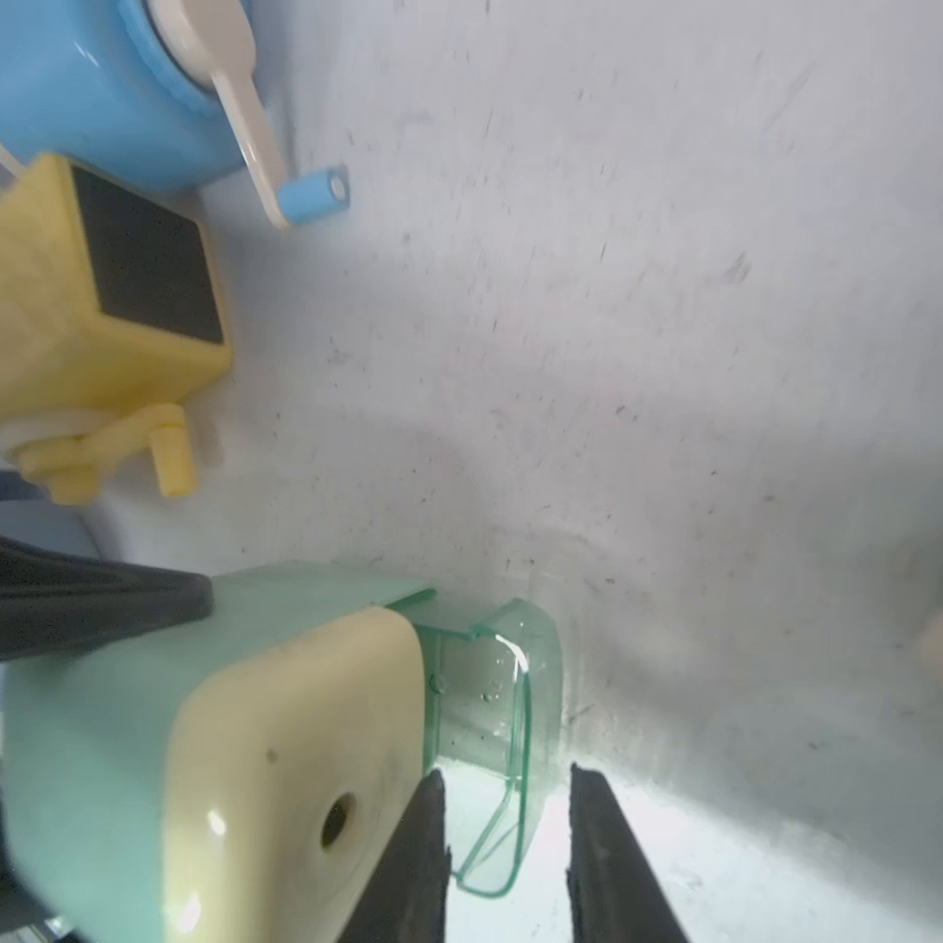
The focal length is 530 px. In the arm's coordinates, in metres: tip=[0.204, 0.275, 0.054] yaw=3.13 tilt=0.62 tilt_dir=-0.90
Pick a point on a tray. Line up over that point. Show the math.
Tray: pixel (515, 694)
Going straight down, the gripper lands at: (559, 703)
Error right in the picture ~ -0.011 m
Error up in the picture ~ 0.001 m
Picture right, in the arm's axes = (cos(yaw), sin(yaw)) = (cos(3.13), sin(3.13)) = (-1.000, 0.012)
Picture up, in the arm's axes = (-sin(yaw), cos(yaw)) = (-0.012, -1.000)
Move = error right * picture right + error up * picture up = -0.011 * (-1.000, 0.012) + 0.001 * (-0.012, -1.000) = (0.011, -0.001) m
Goal = tip + move = (0.204, 0.275) + (0.011, -0.001) = (0.215, 0.274) m
Distance to move = sqrt(0.011**2 + (-0.001)**2) = 0.011 m
Lined up before moving (within 0.02 m)? 0.011 < 0.02, so yes
